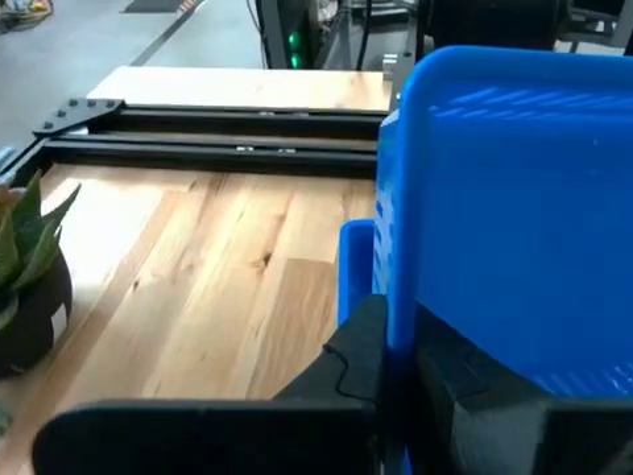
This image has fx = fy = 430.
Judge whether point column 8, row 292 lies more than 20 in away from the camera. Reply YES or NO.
NO
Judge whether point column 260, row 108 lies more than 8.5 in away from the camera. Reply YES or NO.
YES
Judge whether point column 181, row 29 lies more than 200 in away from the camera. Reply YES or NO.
NO
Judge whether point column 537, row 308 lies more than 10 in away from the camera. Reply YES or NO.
NO
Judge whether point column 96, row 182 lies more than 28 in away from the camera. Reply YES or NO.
NO
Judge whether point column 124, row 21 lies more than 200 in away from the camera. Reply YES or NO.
NO
